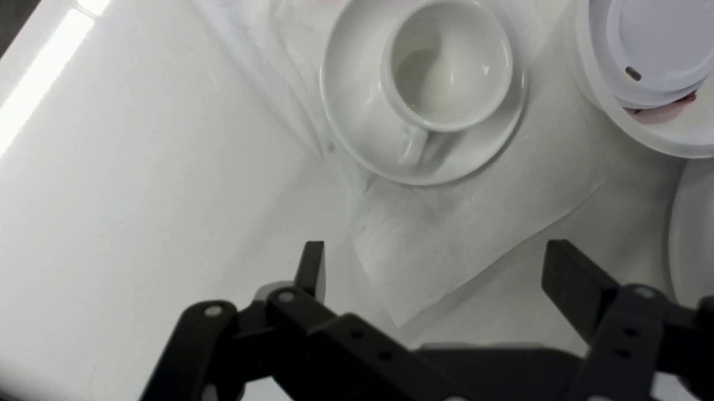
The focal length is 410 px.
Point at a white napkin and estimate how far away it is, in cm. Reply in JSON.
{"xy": [435, 231], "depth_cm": 25.1}
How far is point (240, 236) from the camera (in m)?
0.24
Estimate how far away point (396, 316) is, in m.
0.25
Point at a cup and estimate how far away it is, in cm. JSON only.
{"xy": [447, 57], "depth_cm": 23.6}
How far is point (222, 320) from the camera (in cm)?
10.4
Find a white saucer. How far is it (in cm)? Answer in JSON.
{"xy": [462, 151], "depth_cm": 23.9}
